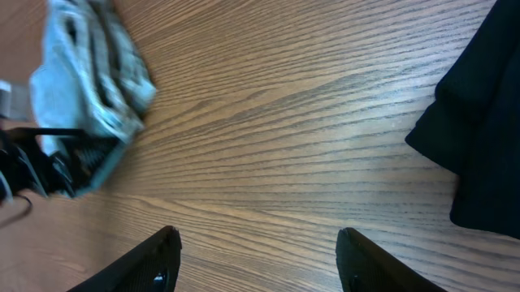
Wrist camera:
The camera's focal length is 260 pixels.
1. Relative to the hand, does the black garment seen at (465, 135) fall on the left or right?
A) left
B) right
B
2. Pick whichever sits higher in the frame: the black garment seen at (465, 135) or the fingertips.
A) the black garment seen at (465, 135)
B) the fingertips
A
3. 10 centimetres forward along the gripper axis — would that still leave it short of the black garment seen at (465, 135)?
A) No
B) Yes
A
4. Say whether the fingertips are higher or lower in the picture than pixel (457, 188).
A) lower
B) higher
A
